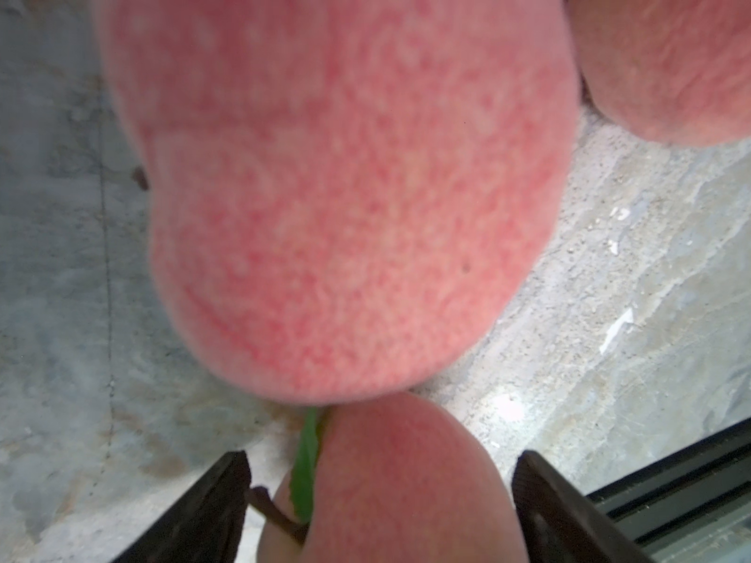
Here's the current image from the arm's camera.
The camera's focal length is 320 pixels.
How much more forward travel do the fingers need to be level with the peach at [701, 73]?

About 0.021 metres.

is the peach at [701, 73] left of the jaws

nope

